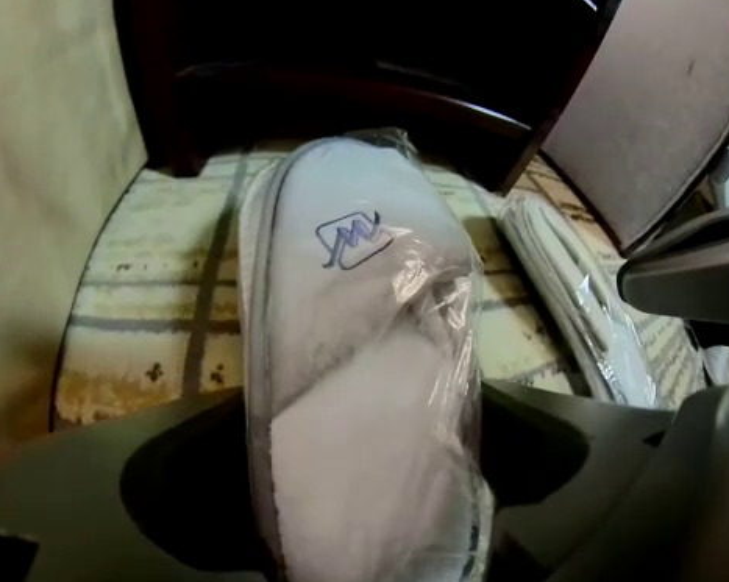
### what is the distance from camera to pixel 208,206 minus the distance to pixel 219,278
by 1.3 inches

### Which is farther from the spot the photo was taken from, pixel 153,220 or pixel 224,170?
Pixel 224,170.

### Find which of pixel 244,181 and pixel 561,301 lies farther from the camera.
Pixel 244,181 is farther.

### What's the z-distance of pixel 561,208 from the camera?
About 14.3 inches from the camera.

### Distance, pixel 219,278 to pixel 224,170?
About 6.5 inches.

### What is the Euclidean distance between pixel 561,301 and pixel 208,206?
Best guess: 15.0 inches.

